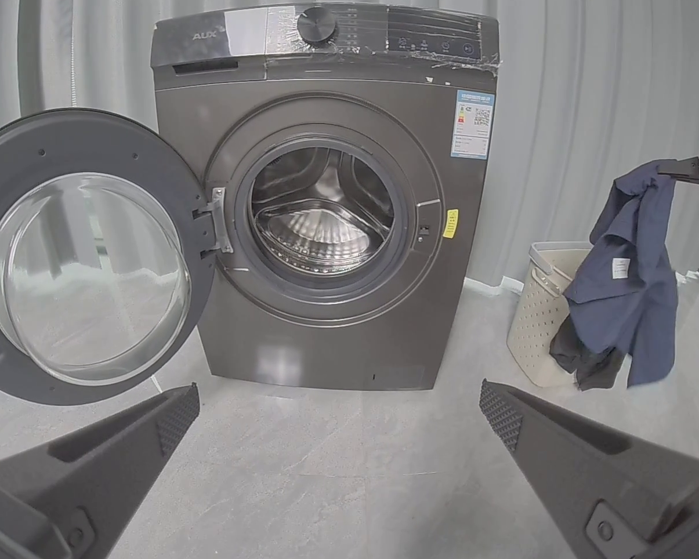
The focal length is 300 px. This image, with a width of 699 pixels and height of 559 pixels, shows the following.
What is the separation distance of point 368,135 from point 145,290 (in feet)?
1.48

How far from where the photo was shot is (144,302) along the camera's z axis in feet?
1.45

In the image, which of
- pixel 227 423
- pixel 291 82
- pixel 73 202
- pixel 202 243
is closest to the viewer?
pixel 73 202

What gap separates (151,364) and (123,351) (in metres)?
0.05

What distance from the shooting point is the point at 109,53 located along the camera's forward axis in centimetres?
70.0

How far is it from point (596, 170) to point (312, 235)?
1.18 metres

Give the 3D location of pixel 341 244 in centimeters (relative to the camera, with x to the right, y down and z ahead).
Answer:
(-2.1, -9.7, 83.1)

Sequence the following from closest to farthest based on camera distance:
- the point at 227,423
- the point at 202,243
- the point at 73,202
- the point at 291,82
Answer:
the point at 73,202, the point at 291,82, the point at 202,243, the point at 227,423

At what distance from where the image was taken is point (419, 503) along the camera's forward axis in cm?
54.7

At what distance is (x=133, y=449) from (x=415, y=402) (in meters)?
0.80

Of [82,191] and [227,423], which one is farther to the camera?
[227,423]

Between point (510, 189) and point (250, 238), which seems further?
point (510, 189)

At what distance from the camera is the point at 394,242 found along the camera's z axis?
56.0 centimetres

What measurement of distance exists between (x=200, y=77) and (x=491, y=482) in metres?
0.98

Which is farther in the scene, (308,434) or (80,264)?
(308,434)

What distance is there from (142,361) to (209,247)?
0.23 metres

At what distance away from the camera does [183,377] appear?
77.0 centimetres

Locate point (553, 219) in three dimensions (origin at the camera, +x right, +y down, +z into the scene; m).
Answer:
(0.854, -0.226, 1.105)

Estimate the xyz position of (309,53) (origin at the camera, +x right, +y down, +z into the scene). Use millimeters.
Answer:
(-58, -338, 371)

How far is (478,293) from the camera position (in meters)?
1.22

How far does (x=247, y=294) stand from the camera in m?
0.62

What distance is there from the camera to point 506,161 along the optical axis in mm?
987

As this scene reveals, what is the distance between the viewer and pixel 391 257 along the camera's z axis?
1.888 feet
